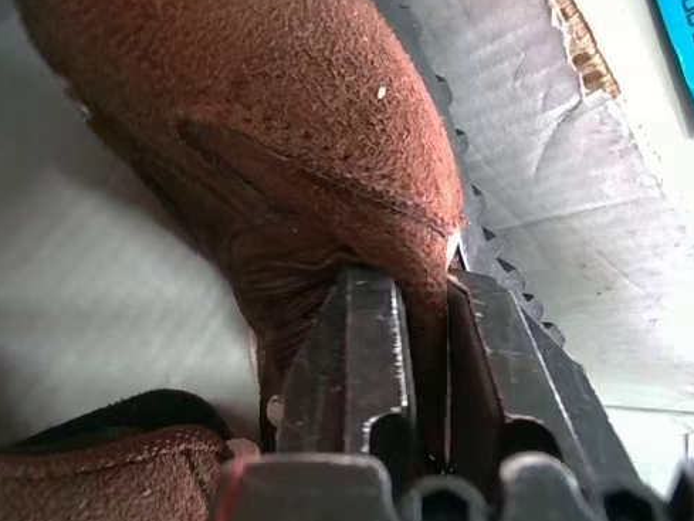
Check which of the shoe seen at (264, 132) and the spot at pixel (77, 163) is farther from the camera. Reply in plain English.
The spot at pixel (77, 163) is further.
How far does the spot at pixel (125, 244) lie from the point of view of this shot? A rough figure will do. Reply in plain English.
Close to 128 mm.
farther from camera: the spot at pixel (146, 215) than the spot at pixel (266, 287)?
yep
What's the camera depth reading for the spot at pixel (358, 298)? A rough figure will do. Reply in plain English.
Around 77 mm.
The spot at pixel (259, 73) closer than 200 mm to the lens?
yep
